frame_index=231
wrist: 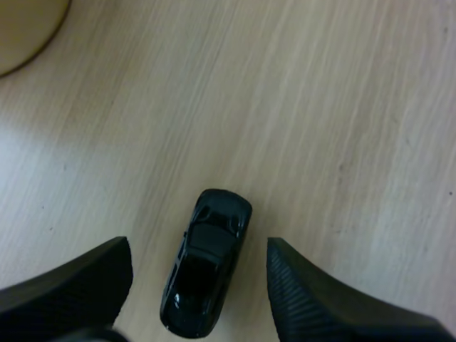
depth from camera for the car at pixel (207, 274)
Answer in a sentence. The distance between the lens and the car at pixel (207, 274) is 4.7 inches.
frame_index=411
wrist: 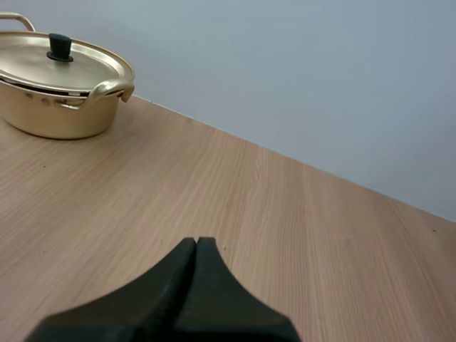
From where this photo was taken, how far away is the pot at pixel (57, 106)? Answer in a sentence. The image puts the pot at pixel (57, 106) at a depth of 11.3 inches.
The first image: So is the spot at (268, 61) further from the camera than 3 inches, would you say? yes
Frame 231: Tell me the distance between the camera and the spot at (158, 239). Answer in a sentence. The z-distance from the camera to the spot at (158, 239) is 5.8 inches.
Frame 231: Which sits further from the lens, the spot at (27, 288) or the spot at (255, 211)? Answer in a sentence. Measured from the camera, the farther of the spot at (255, 211) and the spot at (27, 288) is the spot at (255, 211).
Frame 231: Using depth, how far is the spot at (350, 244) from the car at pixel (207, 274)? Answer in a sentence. The real-world distance between the spot at (350, 244) and the car at pixel (207, 274) is approximately 2.8 inches.
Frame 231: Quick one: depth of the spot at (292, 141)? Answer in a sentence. The spot at (292, 141) has a depth from the camera of 5.7 inches.
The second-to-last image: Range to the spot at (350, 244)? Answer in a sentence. The range from the camera to the spot at (350, 244) is 5.3 inches.
